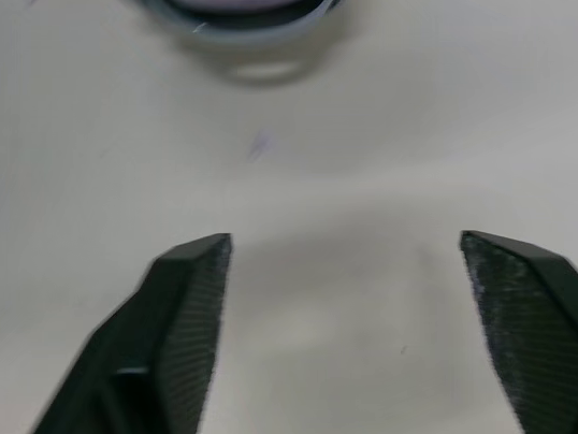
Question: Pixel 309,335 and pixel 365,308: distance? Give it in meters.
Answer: 0.018 m

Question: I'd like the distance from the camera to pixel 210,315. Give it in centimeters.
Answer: 8.2 cm

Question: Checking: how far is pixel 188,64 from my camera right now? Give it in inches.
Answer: 5.7 in

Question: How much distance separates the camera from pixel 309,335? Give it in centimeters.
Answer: 12.3 cm

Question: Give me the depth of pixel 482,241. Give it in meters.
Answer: 0.090 m

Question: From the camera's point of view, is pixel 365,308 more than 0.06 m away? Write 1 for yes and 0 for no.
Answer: 1

